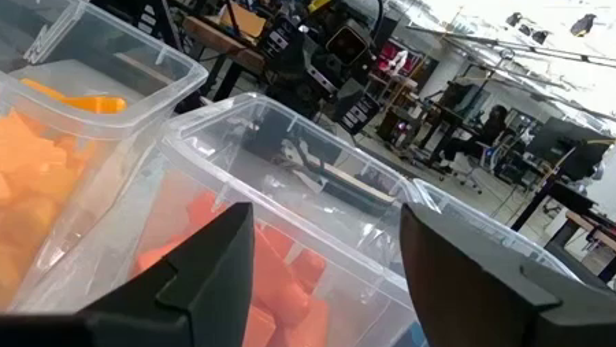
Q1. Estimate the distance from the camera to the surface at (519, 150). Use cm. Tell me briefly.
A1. I'd estimate 474.1 centimetres.

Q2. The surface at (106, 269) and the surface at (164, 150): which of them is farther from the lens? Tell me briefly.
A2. The surface at (106, 269) is further away.

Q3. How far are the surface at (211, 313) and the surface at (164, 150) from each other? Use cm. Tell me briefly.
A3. ~16.0 centimetres

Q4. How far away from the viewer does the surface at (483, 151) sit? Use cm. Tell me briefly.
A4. It's about 486.6 centimetres away.

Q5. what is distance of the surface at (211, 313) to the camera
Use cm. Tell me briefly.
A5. It's roughly 7.0 centimetres from the lens.

